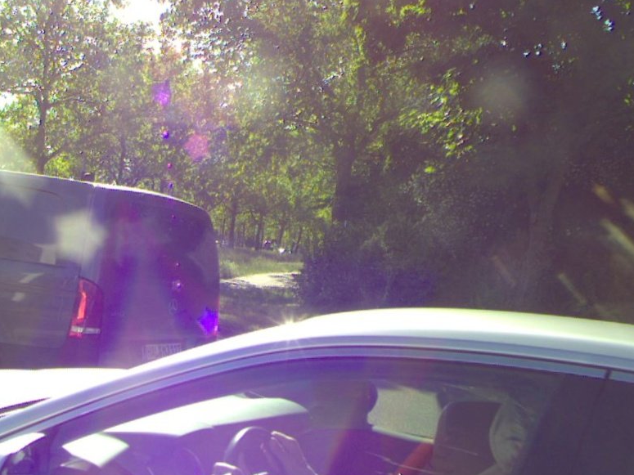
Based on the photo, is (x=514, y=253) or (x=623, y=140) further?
(x=514, y=253)

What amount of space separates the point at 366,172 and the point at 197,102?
804 cm

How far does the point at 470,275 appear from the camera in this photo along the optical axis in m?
16.3

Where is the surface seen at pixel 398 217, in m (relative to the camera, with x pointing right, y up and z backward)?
(1.90, 0.49, -20.51)

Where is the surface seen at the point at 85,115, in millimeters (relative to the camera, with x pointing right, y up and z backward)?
(-9507, 4846, -32108)

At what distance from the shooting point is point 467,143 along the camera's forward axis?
14.7 m

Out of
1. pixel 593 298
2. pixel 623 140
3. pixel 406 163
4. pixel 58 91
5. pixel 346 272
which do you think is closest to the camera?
pixel 623 140

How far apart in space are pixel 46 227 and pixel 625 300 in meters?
11.3

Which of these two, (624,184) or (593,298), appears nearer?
(593,298)

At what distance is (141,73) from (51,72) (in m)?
5.22

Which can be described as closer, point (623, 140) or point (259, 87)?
point (623, 140)

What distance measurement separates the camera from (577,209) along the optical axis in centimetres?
1852

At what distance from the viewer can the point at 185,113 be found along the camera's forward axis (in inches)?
1197

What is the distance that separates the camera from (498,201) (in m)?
17.6

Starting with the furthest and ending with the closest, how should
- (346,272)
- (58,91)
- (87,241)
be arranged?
(58,91), (346,272), (87,241)

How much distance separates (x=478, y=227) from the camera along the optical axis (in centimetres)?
1869

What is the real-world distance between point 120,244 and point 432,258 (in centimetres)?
1188

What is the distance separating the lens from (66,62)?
31.9 meters

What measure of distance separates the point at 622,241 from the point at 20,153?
2645 centimetres

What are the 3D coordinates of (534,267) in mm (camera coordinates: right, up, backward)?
(3573, -497, -14539)

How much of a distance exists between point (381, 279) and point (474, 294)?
1767mm

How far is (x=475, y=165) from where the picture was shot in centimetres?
1399

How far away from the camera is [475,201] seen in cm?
1763
